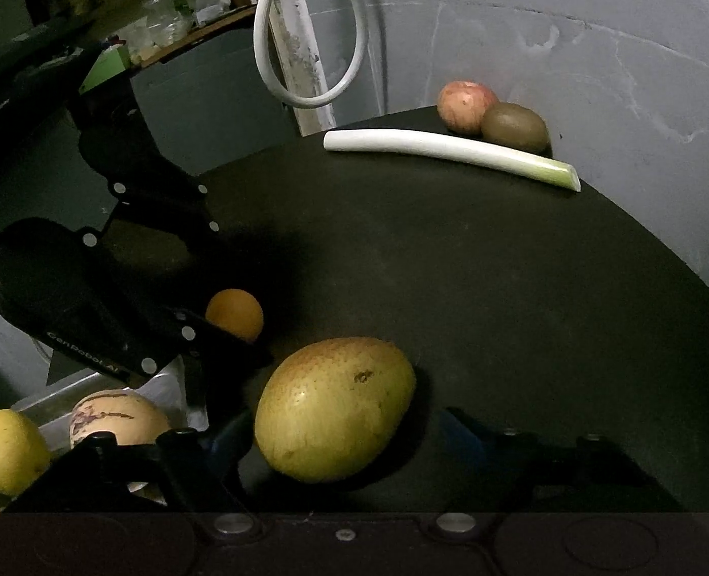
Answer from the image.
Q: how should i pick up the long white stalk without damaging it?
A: grip it gently around the middle and keep it level so it doesn't bend or snap.
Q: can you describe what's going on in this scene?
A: a dark round table has some produce on it, including a big yellow-green fruit in front, a small orange one, and a long white and pale green stalk near the back with two round fruits behind it. black robot parts are on the left and along the bottom, and a tray at the lower left holds a cream fruit with dark streaks, with a yellow fruit beside it. there's a grey wall behind the table and a cluttered shelf in the background.
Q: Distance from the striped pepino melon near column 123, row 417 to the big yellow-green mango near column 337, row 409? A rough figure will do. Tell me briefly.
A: Approximately 99 mm.
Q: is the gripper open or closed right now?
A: it's open
